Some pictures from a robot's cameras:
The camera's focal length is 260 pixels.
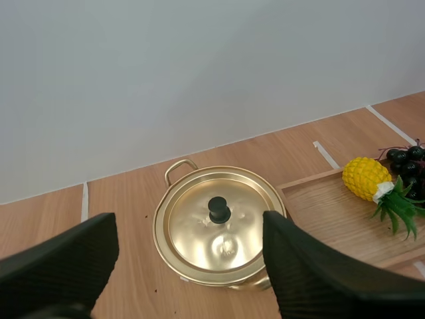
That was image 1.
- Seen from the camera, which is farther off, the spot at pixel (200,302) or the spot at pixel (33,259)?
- the spot at pixel (200,302)
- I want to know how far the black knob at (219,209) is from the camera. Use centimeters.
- 30.9 cm, roughly.
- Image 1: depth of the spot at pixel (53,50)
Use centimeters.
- The camera is 32.6 cm from the spot at pixel (53,50).
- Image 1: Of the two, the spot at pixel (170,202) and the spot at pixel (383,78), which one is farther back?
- Farther: the spot at pixel (383,78)
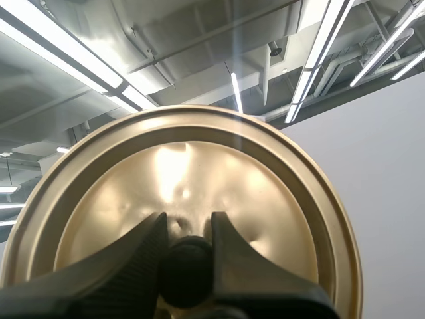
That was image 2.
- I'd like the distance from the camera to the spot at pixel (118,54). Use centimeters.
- Maybe 215.0 cm.
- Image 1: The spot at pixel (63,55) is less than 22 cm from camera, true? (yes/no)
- no
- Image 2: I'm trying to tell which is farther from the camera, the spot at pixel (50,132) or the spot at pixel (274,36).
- I'd go with the spot at pixel (50,132).
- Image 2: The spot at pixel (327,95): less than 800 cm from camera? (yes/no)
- yes
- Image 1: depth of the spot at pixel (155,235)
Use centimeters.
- The camera is 32.1 cm from the spot at pixel (155,235).
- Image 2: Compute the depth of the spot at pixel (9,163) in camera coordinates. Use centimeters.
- That's 353.5 cm.
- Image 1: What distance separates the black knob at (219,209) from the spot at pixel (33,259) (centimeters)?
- I get 24.7 cm.
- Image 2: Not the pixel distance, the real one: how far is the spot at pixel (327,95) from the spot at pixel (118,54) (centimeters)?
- 331.7 cm
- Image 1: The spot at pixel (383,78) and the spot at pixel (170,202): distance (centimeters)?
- Looks like 49.6 cm.
